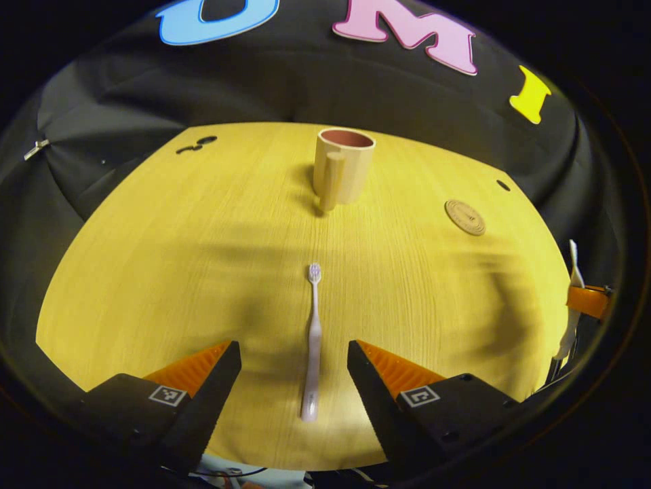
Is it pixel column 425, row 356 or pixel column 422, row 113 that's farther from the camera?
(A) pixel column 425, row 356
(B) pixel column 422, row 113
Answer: B
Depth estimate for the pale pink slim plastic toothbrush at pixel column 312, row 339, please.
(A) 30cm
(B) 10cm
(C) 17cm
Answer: C
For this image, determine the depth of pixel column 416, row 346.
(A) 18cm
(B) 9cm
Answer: A
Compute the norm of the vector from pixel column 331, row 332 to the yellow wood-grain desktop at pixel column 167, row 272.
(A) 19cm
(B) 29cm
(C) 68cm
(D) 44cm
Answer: A
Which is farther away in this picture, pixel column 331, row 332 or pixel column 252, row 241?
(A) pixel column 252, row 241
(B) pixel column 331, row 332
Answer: A
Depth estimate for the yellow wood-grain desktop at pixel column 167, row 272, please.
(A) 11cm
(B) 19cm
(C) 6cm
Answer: B
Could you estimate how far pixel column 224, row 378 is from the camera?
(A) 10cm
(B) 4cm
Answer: A
